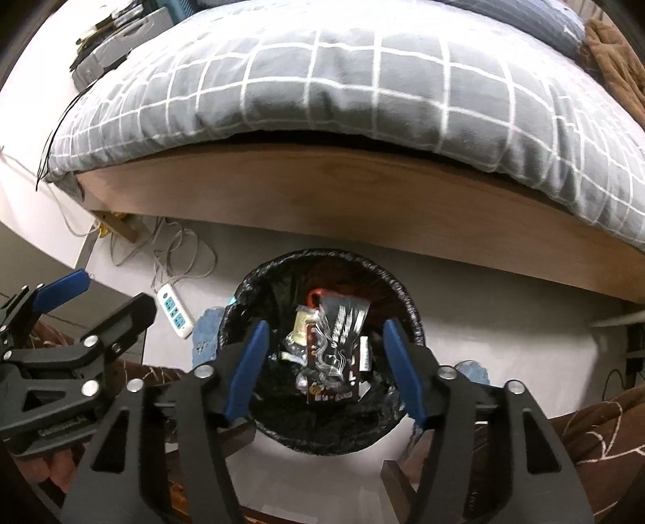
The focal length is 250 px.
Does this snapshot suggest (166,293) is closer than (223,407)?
No

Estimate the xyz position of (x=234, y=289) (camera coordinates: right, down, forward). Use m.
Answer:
(-0.248, 0.069, 0.625)

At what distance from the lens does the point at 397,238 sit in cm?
31.9

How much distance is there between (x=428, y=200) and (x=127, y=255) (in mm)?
989

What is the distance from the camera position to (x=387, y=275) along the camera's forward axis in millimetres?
332

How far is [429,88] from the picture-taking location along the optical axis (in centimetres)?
12.4

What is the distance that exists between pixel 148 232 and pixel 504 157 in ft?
3.27

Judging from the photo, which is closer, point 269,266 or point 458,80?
point 458,80

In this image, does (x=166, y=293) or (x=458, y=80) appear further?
(x=166, y=293)

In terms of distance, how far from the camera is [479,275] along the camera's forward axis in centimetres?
56.1

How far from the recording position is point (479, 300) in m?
0.54

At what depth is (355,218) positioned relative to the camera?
0.978 feet

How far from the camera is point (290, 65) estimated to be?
13.5 cm

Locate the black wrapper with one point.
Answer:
(339,339)

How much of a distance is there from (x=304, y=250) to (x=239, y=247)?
38.2 centimetres

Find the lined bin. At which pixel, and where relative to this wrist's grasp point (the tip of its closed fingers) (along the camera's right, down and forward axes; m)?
(323, 258), offset (-0.009, -0.043, 0.231)

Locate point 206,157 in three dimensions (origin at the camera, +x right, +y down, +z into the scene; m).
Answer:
(-0.138, -0.119, 0.238)

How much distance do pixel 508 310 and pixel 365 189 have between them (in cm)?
55.3

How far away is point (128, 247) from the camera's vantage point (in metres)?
0.73
